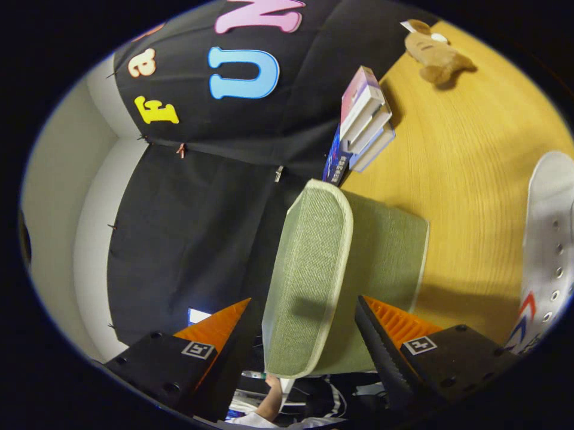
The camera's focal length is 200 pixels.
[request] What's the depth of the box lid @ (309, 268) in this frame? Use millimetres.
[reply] From where the picture was taken, the box lid @ (309, 268) is about 159 mm away.
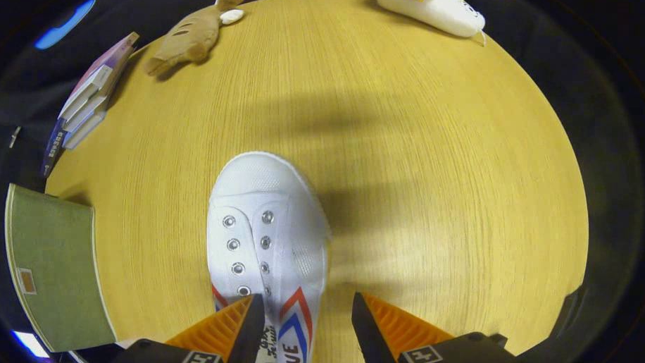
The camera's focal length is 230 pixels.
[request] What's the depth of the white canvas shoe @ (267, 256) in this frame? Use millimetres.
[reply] From where the picture was taken, the white canvas shoe @ (267, 256) is about 127 mm away.
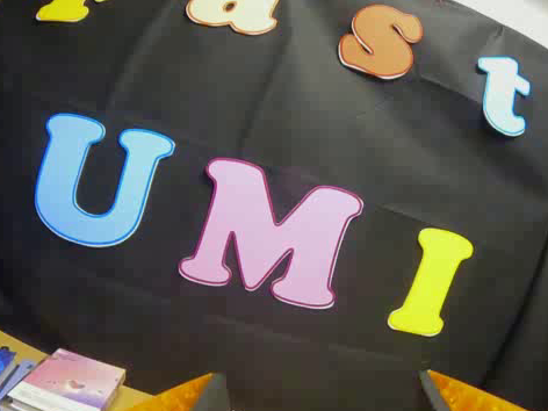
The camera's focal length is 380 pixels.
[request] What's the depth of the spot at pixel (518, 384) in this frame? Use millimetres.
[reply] From where the picture was taken, the spot at pixel (518, 384) is about 775 mm away.
